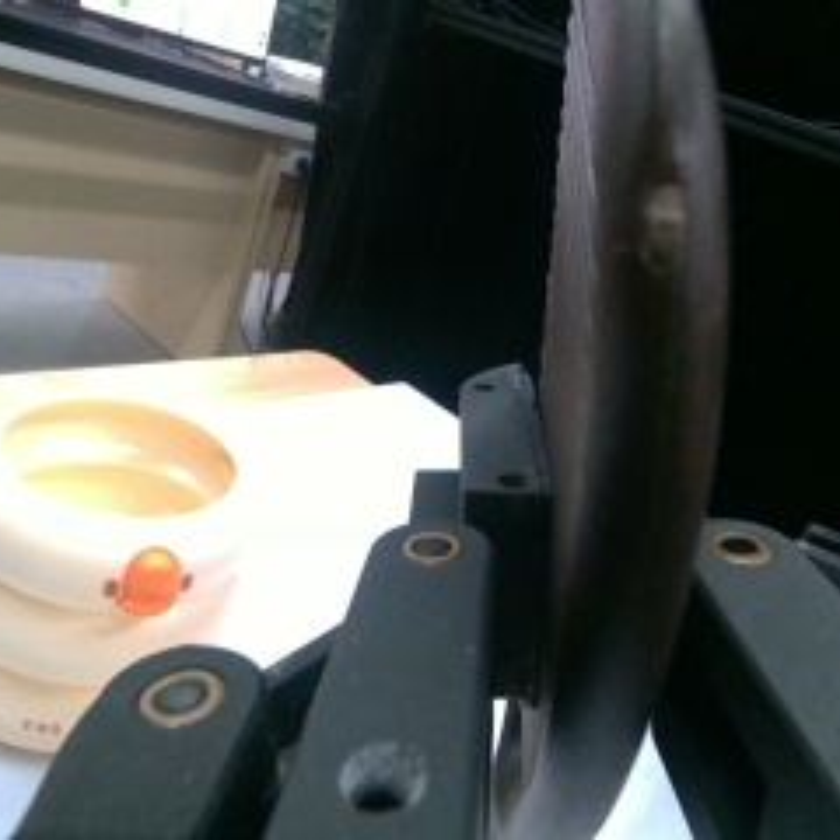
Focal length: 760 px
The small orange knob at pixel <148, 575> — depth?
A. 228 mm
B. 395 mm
A
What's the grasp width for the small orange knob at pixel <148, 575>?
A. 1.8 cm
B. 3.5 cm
A
